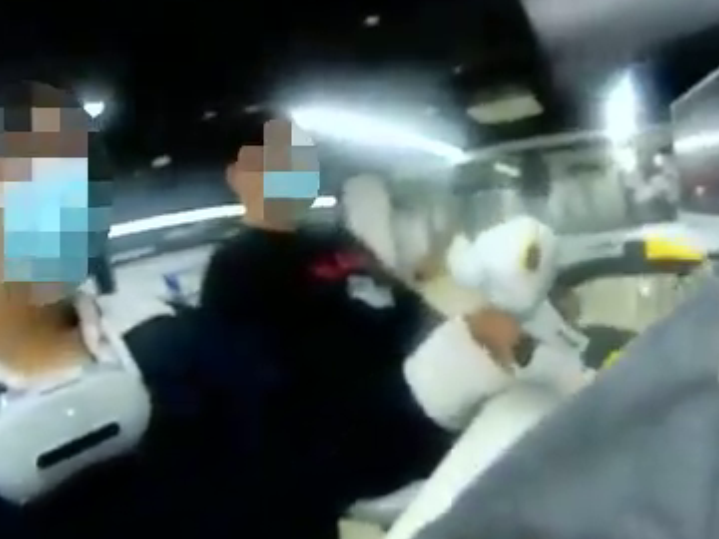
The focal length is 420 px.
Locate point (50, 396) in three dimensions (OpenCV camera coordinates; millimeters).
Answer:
(-216, 72, 227)

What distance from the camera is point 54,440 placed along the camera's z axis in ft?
0.72

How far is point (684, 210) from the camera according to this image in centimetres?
62.8

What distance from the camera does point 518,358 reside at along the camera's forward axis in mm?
404

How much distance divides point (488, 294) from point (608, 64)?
59.1cm

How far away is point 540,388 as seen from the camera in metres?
0.41

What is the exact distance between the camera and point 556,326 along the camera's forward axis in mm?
318

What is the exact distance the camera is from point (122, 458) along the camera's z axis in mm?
267

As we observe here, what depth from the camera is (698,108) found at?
0.49 metres

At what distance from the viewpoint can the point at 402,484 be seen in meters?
0.43

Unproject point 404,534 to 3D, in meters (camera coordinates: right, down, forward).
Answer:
(0.027, 0.164, 0.226)

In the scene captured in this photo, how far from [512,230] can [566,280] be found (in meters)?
0.07

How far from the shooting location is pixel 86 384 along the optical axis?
0.25m

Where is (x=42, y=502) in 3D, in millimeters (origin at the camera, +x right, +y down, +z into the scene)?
(-229, 143, 202)

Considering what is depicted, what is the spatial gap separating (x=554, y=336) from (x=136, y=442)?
1.146ft
